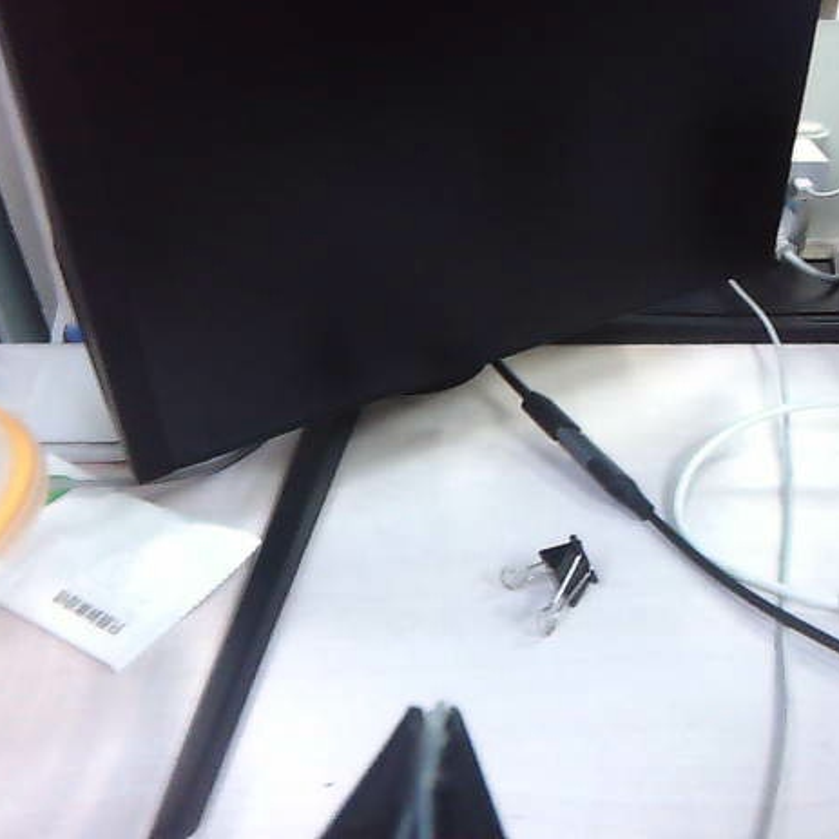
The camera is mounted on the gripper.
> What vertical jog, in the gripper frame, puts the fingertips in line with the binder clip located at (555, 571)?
The TCP, moving up or down in the gripper's own frame to center on the binder clip located at (555, 571), needs to go 12.3 centimeters down.
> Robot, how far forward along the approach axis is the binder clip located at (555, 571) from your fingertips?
Only counting the approach direction, the binder clip located at (555, 571) is forward of the fingertip plane by 17.4 centimeters.
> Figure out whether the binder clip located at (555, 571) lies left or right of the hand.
To bring the tool in line with the binder clip located at (555, 571), nudge it right.
